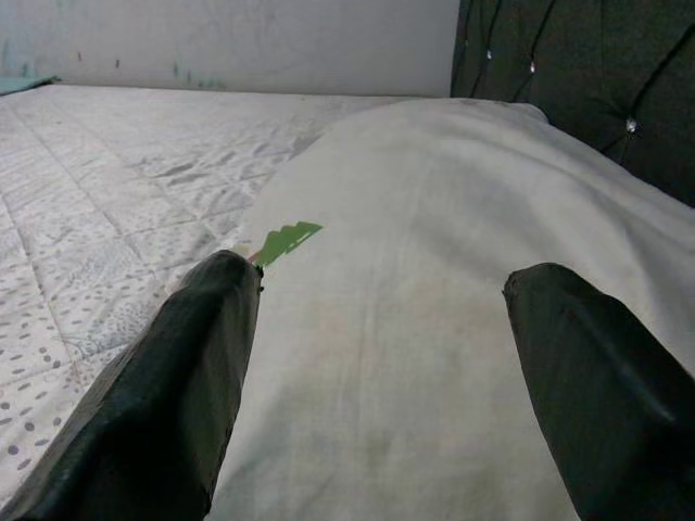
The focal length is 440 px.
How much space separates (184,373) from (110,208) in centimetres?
62.3

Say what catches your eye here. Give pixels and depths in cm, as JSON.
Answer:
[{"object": "pillow", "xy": [413, 251], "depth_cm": 20.7}]

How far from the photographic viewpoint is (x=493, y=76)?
796 millimetres

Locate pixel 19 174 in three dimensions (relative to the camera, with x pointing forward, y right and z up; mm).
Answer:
(706, -526, 130)

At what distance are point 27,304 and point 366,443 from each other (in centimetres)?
40.1

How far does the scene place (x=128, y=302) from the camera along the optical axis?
0.421 metres

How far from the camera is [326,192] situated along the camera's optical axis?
0.875ft

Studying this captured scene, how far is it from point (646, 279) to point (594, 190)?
7.4 centimetres

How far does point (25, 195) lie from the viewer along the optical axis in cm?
63.0

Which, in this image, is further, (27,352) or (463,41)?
(463,41)

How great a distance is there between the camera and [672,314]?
15.5 centimetres

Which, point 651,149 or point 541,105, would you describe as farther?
point 541,105

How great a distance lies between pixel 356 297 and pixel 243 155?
67.3 cm

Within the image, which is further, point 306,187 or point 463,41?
point 463,41

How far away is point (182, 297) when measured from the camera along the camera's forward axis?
73 mm

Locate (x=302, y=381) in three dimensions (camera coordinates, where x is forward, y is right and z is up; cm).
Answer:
(16.5, -1.7, -4.7)

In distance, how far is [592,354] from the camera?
70 mm

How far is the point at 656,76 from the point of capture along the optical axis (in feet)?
1.107
